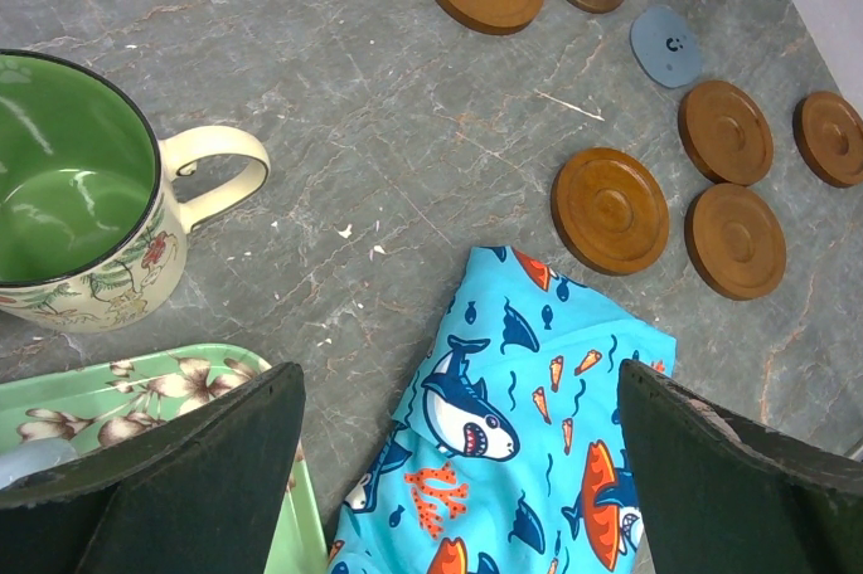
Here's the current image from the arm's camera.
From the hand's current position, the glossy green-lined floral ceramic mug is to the left.
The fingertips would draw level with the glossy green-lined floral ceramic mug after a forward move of 148 mm.
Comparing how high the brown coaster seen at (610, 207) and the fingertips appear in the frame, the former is higher.
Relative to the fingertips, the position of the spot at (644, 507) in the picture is lower.
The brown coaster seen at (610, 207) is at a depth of 448 mm.
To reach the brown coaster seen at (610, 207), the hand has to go right.
